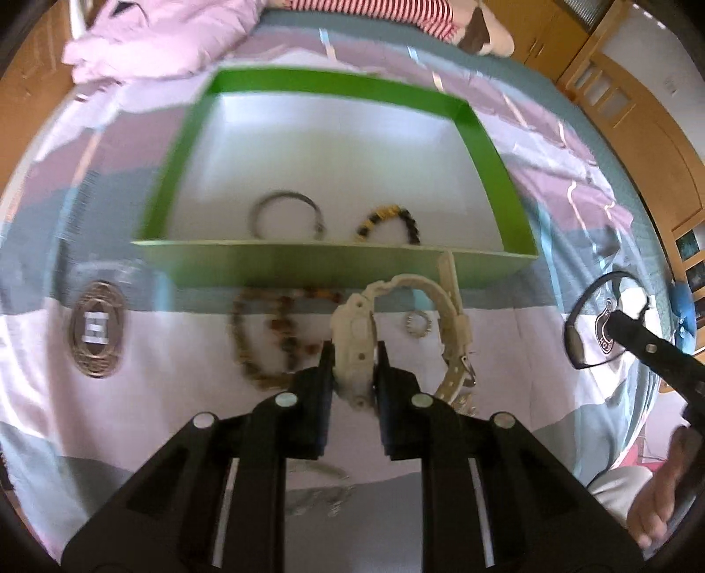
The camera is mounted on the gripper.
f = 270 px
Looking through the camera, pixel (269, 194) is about 22cm away.
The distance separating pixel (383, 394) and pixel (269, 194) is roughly 19cm.
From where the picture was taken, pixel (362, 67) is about 35cm away.
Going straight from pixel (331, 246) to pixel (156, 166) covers 23cm.
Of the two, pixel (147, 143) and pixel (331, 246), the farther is pixel (147, 143).
